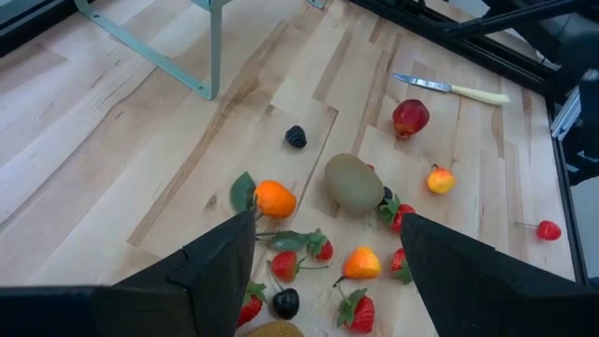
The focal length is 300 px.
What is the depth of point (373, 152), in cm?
39.7
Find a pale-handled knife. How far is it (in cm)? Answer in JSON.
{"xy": [493, 98], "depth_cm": 51.5}
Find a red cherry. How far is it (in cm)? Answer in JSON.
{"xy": [547, 229], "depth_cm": 39.1}
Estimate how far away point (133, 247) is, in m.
0.267
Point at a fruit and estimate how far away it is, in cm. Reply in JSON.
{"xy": [410, 112], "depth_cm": 40.3}
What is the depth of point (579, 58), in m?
0.521
